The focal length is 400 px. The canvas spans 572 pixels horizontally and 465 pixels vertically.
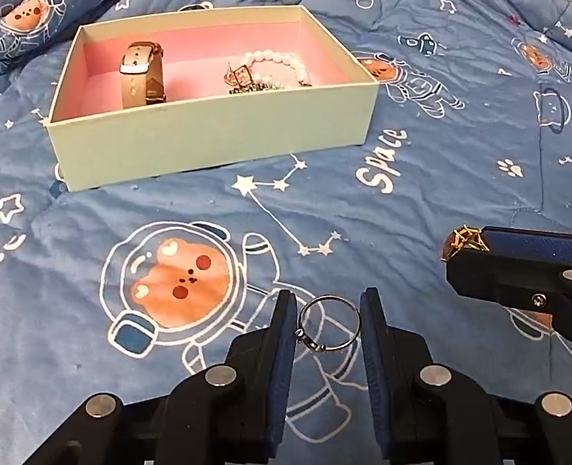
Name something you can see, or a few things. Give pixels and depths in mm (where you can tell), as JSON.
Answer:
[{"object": "pale green box", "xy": [215, 134], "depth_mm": 221}, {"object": "thin silver ring", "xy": [327, 323]}, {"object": "pearl bracelet", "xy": [277, 65]}, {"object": "blue quilt", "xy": [462, 124], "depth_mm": 300}, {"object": "watch", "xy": [144, 75], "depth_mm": 220}]

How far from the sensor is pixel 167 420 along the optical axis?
6.9 cm

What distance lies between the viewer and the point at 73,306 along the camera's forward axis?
0.537ft

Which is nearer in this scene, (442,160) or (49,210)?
(49,210)

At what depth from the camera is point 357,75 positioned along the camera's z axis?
250mm

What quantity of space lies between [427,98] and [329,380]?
0.257 metres

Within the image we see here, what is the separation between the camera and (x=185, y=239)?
0.198 meters

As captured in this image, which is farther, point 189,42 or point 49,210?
point 189,42

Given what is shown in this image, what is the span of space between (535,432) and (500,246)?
9.8 centimetres

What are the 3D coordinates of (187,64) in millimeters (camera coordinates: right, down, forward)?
(-89, -145, 321)

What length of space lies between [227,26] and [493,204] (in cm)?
25.9

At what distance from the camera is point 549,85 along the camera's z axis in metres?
0.338

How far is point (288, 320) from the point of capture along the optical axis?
11.3 cm

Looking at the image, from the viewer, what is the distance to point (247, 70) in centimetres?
31.6

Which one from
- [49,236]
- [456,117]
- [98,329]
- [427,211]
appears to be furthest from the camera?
[456,117]

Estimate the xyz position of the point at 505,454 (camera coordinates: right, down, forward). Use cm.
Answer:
(4.2, 4.6, 6.2)

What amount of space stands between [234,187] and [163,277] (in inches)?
2.72

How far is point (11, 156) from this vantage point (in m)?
0.223
